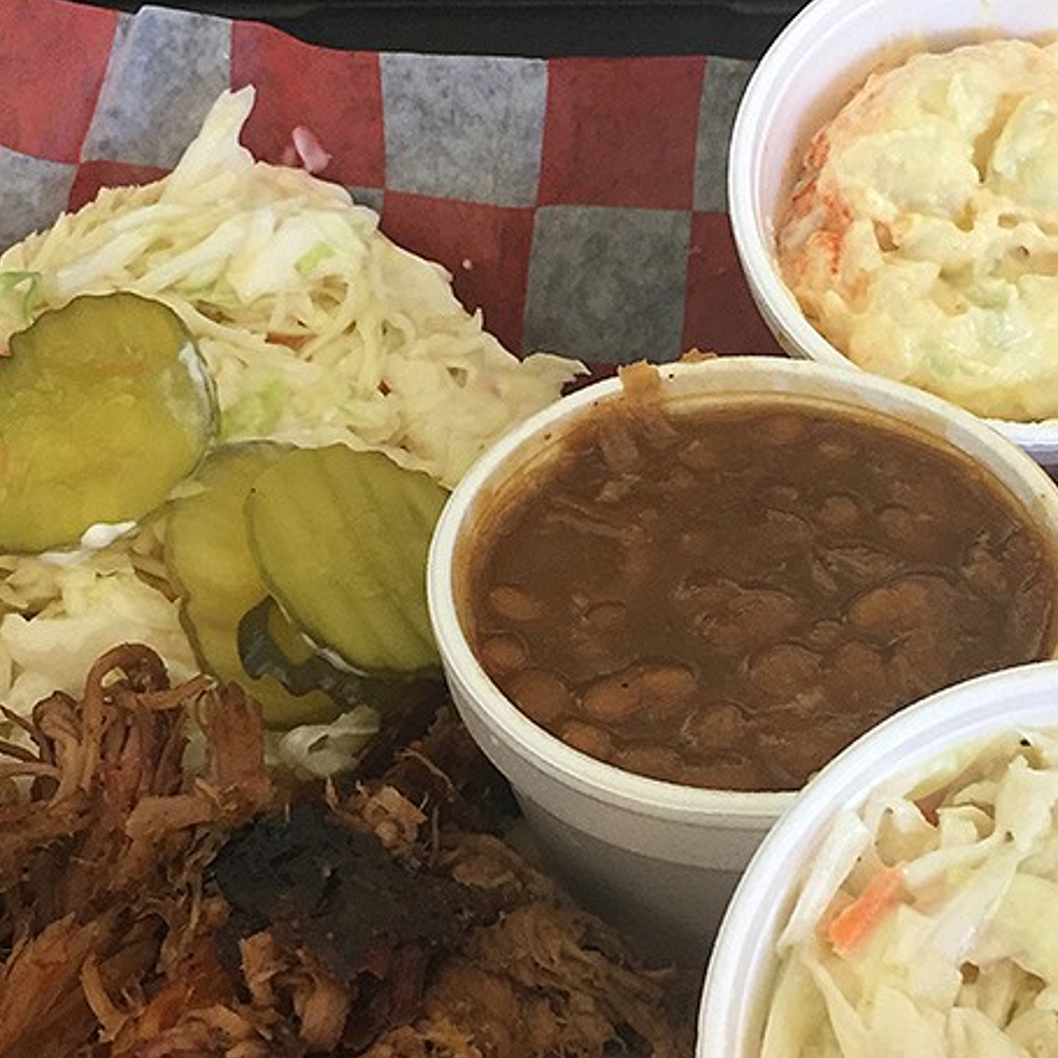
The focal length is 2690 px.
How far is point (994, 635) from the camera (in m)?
0.347
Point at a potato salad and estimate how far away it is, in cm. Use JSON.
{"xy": [1021, 226], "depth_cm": 39.1}
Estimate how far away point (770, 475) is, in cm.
36.2
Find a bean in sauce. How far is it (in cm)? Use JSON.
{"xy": [747, 587], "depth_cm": 35.1}
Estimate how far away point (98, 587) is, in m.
0.389
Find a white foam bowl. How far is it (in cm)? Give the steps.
Position in the image: (652, 817)
Endpoints: (535, 840), (912, 394)
Span in pixels = sqrt((912 - 535)**2 + (840 - 394)**2) = 584 px
Actual span ~ 7.7 cm
Distance from the camera = focal length * actual span / span in pixels = 2690 * 7.7 / 584 = 35.5 cm
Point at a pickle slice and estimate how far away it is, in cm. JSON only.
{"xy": [52, 431], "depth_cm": 39.0}
